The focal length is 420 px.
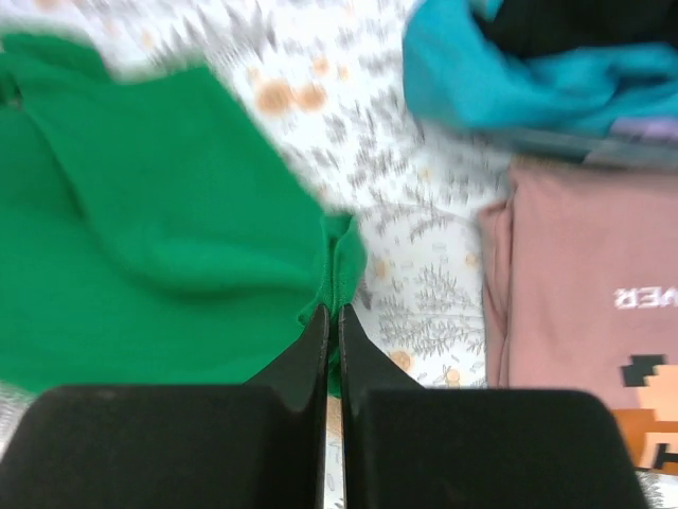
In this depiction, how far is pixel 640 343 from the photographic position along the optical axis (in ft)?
0.925

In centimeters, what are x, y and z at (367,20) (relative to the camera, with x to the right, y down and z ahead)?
(2.9, -24.8, 42.9)

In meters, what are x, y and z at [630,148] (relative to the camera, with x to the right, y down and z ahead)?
(0.197, -0.074, 0.278)

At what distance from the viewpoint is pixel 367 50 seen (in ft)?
1.380

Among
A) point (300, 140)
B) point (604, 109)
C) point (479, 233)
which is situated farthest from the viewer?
point (300, 140)

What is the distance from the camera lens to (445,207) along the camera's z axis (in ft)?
1.200

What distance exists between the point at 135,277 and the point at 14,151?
137mm

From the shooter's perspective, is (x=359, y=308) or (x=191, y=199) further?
(x=359, y=308)

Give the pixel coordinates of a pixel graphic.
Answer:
[662,395]

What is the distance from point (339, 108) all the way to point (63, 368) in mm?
320

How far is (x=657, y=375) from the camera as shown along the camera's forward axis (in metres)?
0.273

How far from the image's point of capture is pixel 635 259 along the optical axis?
0.295m

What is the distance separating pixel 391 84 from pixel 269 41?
0.149 meters

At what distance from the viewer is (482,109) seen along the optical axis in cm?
27.2

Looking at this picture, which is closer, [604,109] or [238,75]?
[604,109]

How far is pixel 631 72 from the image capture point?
0.248m

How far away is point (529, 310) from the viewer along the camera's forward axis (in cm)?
29.6
